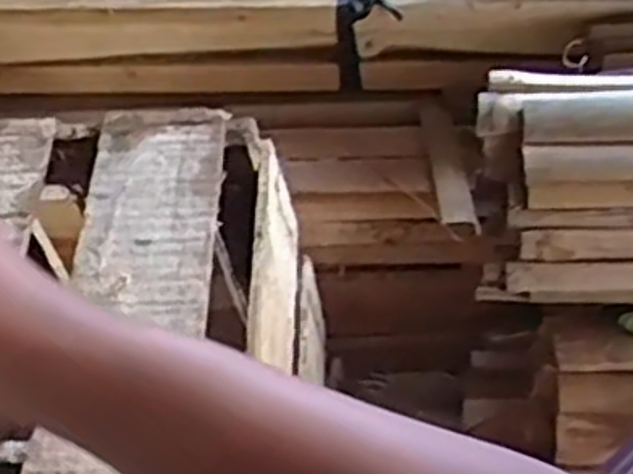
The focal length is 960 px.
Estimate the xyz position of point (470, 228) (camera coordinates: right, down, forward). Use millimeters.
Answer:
(120, -7, 738)

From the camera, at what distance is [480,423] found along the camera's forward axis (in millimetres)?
709

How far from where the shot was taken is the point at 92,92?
3.056 ft

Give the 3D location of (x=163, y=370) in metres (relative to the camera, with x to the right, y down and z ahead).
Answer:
(-0.050, 0.044, 0.322)

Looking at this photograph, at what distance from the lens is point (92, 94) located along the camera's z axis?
0.932 m

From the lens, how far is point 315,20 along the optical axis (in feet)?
2.812

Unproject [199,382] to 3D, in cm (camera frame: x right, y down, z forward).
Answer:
(-3.9, 4.9, 32.7)

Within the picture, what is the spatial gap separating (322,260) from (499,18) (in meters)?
0.267

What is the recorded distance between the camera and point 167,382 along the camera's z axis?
32.1 cm

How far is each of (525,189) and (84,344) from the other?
0.323m

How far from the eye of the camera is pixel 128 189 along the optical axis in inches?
23.08

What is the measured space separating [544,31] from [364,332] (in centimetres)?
31.4

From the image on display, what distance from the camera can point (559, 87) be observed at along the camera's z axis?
0.597 m

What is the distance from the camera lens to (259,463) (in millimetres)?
334

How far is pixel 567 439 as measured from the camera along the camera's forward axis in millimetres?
560

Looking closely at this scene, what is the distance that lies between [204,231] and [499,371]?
0.282 meters

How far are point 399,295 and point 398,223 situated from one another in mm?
76
